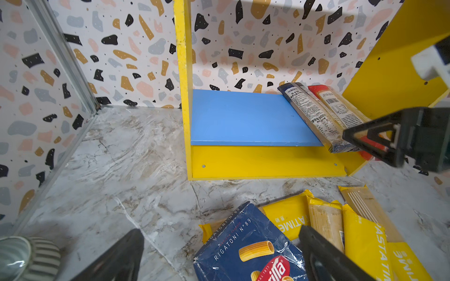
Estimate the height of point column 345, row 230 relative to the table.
Its height is 62 mm.
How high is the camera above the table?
The camera is at 378 mm.
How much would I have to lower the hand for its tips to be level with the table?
I'd estimate 275 mm.
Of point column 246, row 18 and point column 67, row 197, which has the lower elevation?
Point column 67, row 197 is lower.
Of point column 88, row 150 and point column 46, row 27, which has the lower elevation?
Point column 88, row 150 is lower.
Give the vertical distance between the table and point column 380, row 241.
It's 70 mm up.
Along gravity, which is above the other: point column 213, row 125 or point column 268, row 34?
It's point column 268, row 34.
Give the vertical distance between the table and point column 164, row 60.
It's 155 mm up.
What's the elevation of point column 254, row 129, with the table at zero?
Its height is 143 mm.
